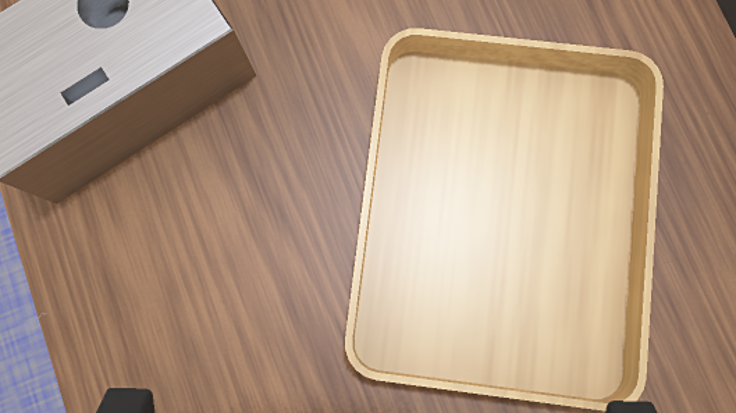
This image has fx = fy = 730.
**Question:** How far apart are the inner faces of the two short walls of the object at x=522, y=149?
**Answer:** 9 centimeters

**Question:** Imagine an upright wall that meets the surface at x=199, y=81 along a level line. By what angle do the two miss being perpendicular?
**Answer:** 90°

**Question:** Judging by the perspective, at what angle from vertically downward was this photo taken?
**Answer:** 10°

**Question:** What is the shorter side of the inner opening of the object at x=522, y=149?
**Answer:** 7 centimeters

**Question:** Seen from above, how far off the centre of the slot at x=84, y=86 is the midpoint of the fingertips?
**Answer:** 11 centimeters

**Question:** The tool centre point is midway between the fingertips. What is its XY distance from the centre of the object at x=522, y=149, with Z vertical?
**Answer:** 6 centimeters

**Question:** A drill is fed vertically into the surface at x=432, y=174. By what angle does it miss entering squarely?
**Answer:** 0°

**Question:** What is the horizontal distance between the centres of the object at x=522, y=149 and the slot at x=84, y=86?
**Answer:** 11 centimeters

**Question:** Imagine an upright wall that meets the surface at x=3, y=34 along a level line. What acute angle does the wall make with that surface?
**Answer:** 90°

